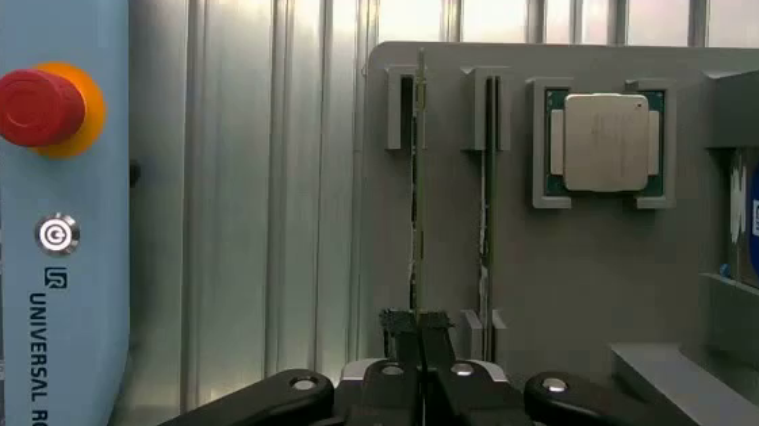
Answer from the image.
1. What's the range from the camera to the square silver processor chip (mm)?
233mm
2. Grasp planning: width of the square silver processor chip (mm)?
38mm
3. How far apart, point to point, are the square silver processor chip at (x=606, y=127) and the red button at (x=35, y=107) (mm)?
227mm
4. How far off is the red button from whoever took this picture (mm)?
190mm
